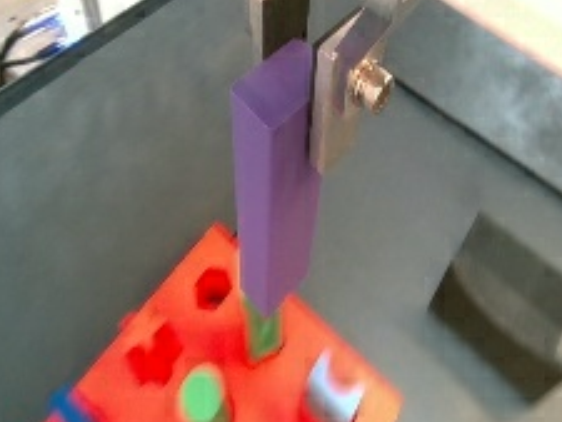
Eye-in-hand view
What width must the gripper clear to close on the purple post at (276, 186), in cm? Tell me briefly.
In reality, the purple post at (276, 186) is 3.4 cm wide.
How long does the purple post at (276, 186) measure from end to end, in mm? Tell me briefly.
The real-world length of the purple post at (276, 186) comes to approximately 102 mm.
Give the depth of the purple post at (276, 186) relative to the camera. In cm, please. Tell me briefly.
Seen from the camera, the purple post at (276, 186) lies at a depth of 14.5 cm.
